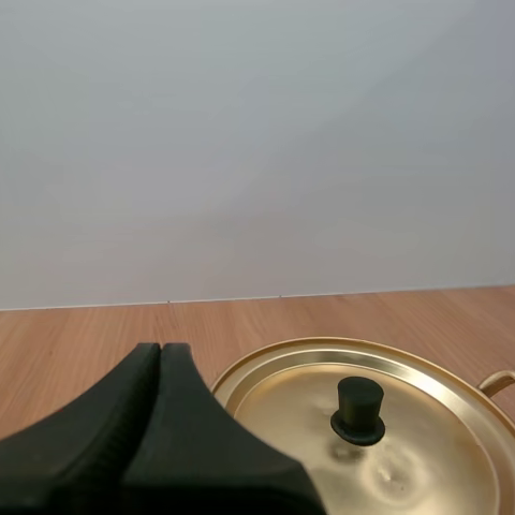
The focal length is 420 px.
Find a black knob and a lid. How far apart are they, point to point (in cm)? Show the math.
Black knob: pixel (356, 423), depth ≈ 21.1 cm
Lid: pixel (438, 451), depth ≈ 21.3 cm
Difference in the image plane ≈ 4.6 cm
Depth difference = 21.3 - 21.1 = 0.2 cm
Total distance = sqrt(difference in the image plane^2 + depth difference^2) = sqrt(4.6^2 + 0.2^2) = 4.6 cm
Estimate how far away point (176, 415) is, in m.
0.075
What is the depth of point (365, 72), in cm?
41.8
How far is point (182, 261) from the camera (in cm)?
49.2
